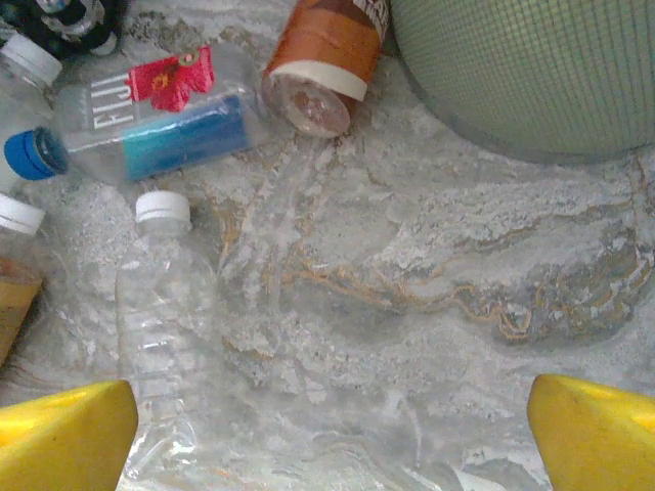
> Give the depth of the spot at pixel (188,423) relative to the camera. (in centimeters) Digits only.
22.5
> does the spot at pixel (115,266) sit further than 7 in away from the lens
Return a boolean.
True
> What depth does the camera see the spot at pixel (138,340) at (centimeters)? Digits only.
22.7
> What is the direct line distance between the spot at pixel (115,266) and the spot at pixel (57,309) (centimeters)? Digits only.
4.9
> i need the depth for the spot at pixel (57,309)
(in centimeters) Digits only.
26.9
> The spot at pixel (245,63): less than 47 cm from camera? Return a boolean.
True
